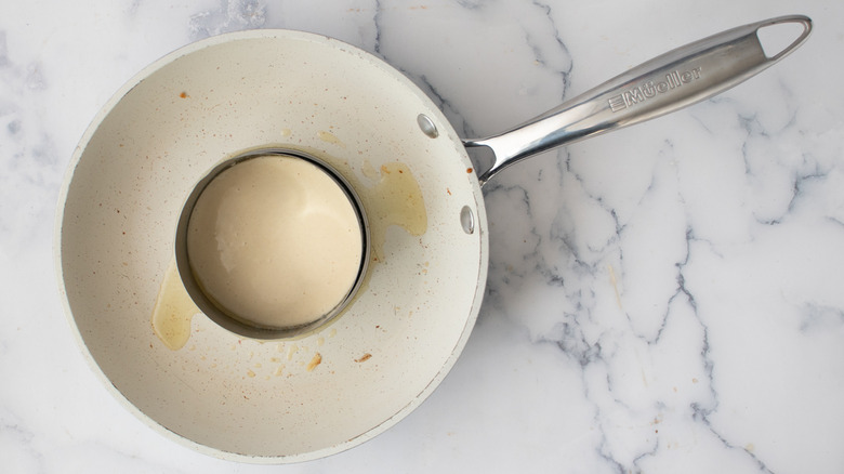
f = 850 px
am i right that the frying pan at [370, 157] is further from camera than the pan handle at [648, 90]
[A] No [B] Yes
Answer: [B] Yes
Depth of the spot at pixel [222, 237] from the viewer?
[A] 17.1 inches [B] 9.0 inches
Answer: [A] 17.1 inches
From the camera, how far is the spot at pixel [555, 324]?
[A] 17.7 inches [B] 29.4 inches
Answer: [A] 17.7 inches
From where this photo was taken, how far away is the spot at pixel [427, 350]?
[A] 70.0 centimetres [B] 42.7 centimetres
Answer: [B] 42.7 centimetres
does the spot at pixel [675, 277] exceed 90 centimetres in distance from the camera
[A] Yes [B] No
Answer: [B] No
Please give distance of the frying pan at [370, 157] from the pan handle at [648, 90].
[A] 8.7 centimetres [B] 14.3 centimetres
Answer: [B] 14.3 centimetres
